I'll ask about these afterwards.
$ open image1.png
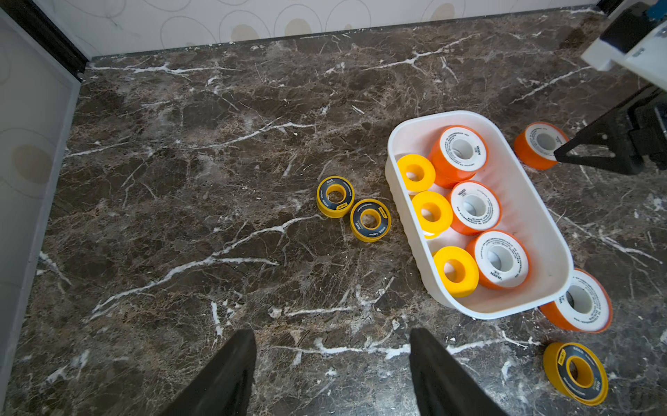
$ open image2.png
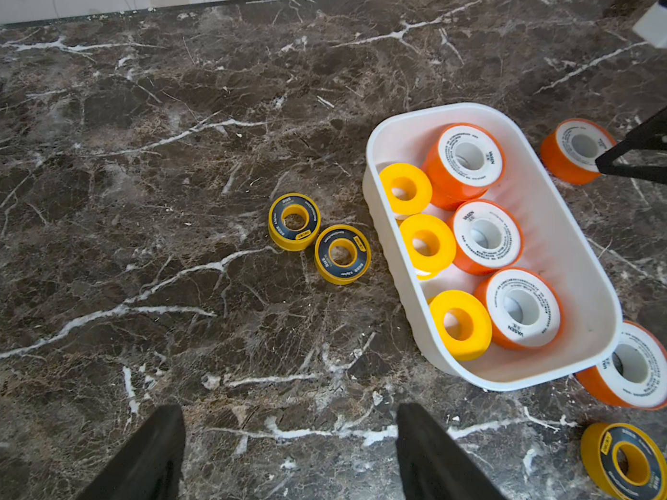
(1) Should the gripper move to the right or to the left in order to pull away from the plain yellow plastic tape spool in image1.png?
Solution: Left
